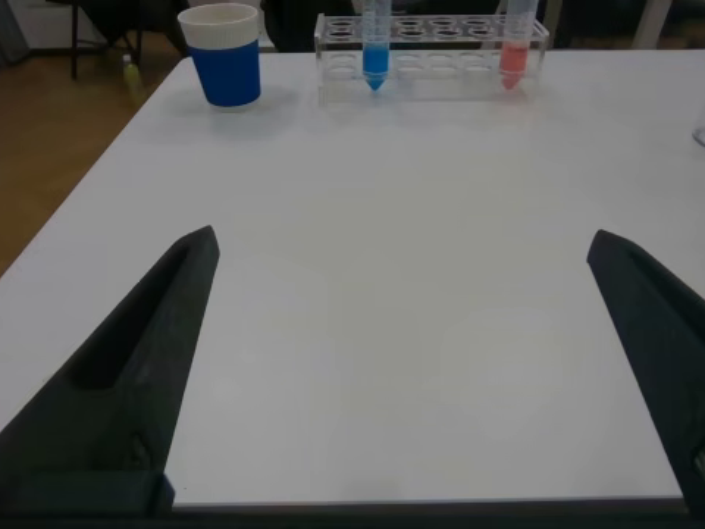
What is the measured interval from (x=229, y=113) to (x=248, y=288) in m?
0.271

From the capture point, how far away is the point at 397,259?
12.89 inches

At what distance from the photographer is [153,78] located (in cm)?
247.3

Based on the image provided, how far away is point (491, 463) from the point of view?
21.9 cm

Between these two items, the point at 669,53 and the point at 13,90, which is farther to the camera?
the point at 13,90

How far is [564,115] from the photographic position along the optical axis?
48.8 centimetres

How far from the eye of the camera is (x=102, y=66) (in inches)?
102.27

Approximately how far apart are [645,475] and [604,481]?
0.020 metres

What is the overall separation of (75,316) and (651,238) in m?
0.395

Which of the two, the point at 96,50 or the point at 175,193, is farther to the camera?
the point at 96,50

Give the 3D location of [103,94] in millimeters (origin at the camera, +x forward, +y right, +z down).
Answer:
(2330, -1212, -827)

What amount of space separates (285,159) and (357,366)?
0.238m

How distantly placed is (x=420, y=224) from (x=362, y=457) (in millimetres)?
185

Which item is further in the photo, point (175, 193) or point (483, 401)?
point (175, 193)

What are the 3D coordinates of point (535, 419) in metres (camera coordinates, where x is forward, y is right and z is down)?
(0.234, 0.091, 0.077)

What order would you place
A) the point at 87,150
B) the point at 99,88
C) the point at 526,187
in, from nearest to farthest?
1. the point at 526,187
2. the point at 87,150
3. the point at 99,88

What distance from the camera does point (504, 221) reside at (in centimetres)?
35.6

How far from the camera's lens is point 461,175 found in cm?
40.5

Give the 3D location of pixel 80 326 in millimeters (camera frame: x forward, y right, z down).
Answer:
(291, -165, 38)

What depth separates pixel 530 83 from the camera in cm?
54.3

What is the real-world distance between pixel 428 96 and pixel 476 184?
18.0 cm

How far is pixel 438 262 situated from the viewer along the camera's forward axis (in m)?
0.323

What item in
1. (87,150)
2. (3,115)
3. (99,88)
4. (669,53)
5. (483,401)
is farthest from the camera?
(99,88)
